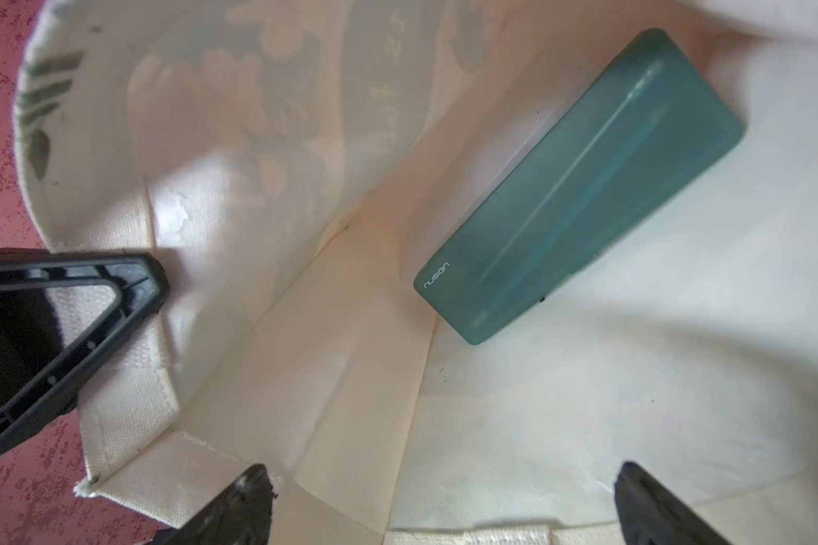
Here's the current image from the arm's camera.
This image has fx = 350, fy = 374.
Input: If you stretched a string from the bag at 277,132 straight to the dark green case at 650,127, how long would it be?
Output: 179 millimetres
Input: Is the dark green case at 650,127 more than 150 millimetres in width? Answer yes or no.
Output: no
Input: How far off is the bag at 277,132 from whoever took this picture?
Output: Its depth is about 151 millimetres.
